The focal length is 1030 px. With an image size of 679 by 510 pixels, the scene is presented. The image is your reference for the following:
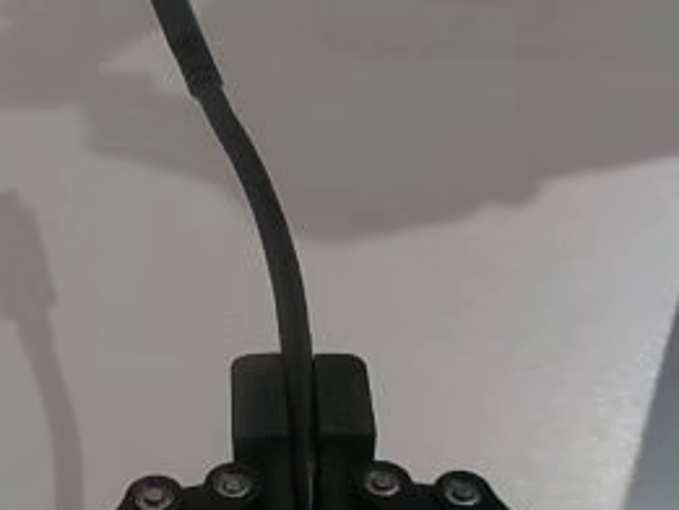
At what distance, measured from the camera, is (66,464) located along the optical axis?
0.25 meters

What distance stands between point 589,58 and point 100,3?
0.15 meters

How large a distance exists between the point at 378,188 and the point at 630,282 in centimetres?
7.3

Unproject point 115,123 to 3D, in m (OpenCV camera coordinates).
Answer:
(-0.066, -0.038, 0.299)

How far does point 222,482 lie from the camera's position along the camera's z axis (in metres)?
0.15

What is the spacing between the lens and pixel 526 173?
0.30 metres

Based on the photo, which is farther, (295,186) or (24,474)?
(295,186)

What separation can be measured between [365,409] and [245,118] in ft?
0.51

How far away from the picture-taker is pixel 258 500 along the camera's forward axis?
14.9 cm

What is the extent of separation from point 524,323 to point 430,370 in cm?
2.9

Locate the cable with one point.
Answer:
[261,196]

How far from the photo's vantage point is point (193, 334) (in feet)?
0.87

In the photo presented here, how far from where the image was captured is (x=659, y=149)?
0.30m

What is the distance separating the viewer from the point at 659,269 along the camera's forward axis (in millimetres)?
282

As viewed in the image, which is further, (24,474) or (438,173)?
(438,173)

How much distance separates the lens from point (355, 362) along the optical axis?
171 millimetres

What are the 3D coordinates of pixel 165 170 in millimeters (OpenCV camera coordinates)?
(-50, -24, 291)
